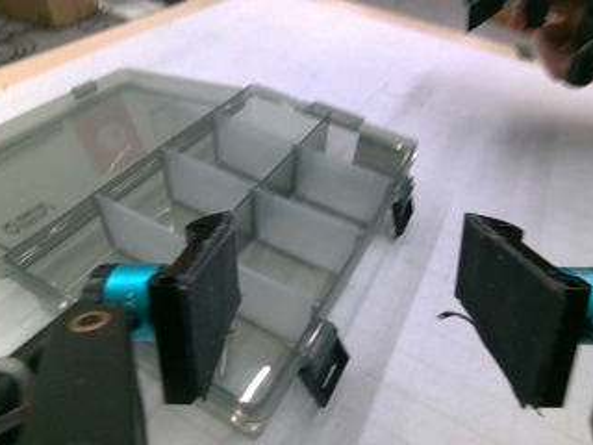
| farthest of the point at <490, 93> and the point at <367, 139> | point at <490, 93> |
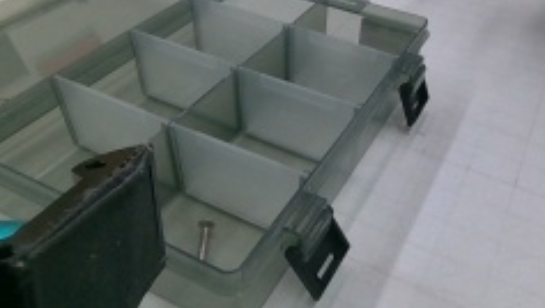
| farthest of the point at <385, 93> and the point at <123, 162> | point at <385, 93> |
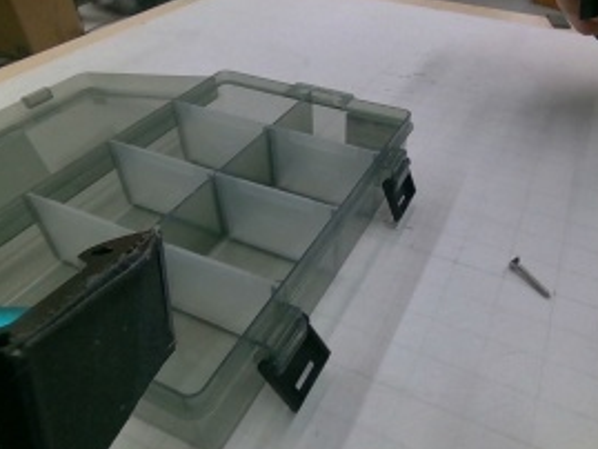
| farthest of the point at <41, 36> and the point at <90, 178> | point at <41, 36> |
